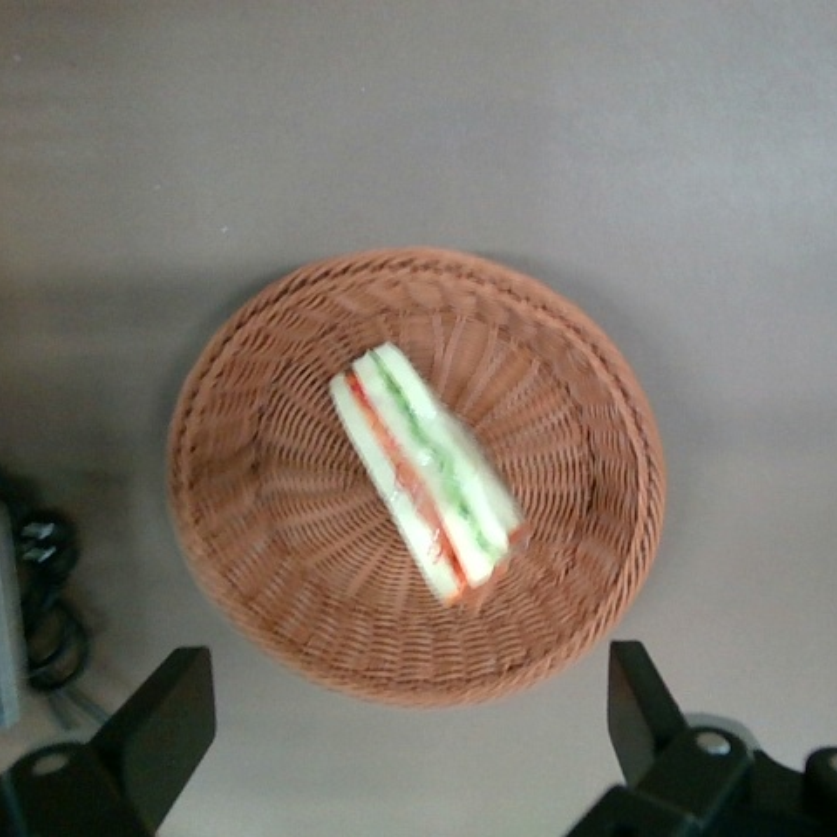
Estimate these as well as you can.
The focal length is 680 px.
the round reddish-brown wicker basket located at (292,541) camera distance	18 in
